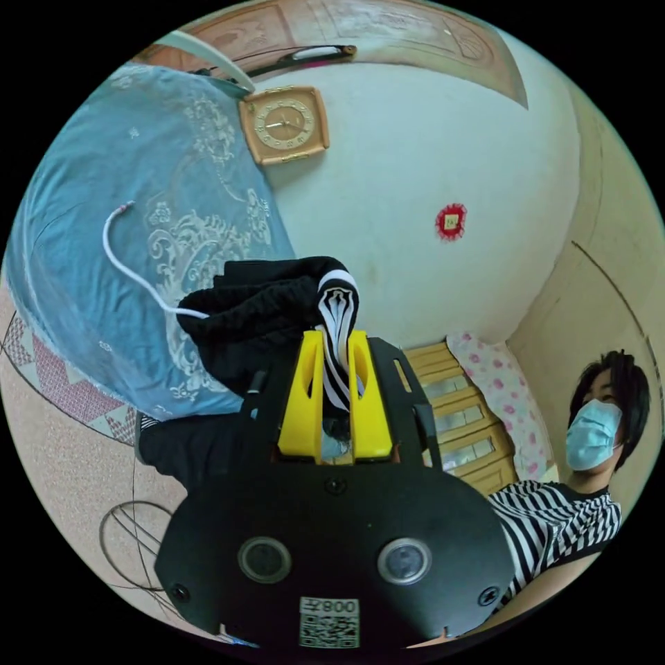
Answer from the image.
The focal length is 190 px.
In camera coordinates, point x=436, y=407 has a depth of 171 centimetres.
